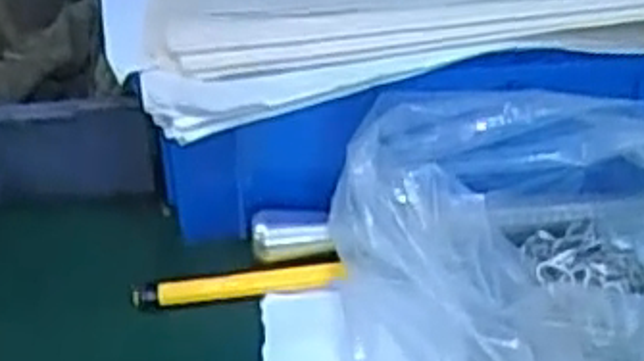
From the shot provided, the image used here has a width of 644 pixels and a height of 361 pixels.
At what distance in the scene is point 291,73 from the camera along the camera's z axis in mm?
384

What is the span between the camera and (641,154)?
0.402 meters

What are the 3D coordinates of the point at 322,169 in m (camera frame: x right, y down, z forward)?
(0.000, -0.004, 0.449)

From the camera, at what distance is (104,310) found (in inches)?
17.51

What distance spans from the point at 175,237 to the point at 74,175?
0.050m

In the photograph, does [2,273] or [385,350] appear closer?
[385,350]

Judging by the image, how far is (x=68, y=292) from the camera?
453 mm

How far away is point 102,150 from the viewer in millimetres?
463

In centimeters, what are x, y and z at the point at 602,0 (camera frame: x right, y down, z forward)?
(10.2, -6.6, 38.7)

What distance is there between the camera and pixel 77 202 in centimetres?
48.5

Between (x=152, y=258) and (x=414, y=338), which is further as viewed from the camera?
(x=152, y=258)

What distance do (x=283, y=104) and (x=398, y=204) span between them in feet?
0.175

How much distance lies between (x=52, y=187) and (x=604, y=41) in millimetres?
241

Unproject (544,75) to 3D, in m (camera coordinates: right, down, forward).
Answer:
(0.086, -0.040, 0.415)

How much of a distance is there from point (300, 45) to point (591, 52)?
0.110 m

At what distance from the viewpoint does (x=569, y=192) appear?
0.440 meters

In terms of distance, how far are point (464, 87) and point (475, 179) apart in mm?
37

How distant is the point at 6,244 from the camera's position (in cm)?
46.9

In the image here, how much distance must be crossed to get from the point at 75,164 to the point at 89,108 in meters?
0.027

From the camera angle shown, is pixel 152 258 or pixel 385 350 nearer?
pixel 385 350

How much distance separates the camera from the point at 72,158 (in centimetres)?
46.8
